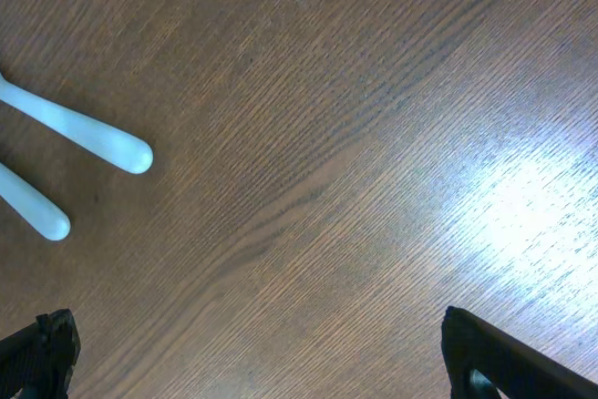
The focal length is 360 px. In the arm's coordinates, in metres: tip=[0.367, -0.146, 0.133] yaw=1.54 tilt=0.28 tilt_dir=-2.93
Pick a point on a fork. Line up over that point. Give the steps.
Fork: at (122, 149)
Going straight down, the gripper lands at: (266, 218)
Offset right in the image ≈ -0.089 m
Offset up in the image ≈ 0.044 m
Image right, in the arm's axes = (cos(yaw), sin(yaw)) = (cos(1.54), sin(1.54)) = (0.031, 1.000)
Image up, in the arm's axes = (-sin(yaw), cos(yaw)) = (-1.000, 0.031)
Move = offset right × image right + offset up × image up = -0.089 × (0.031, 1.000) + 0.044 × (-1.000, 0.031) = (-0.047, -0.088) m
New position = tip + move = (0.367, -0.146) + (-0.047, -0.088) = (0.320, -0.234) m
Length of the move = √((-0.047)² + (-0.088)²) = 0.100 m
Lined up to begin with (within 0.02 m)? 0.100 ≥ 0.02, so no
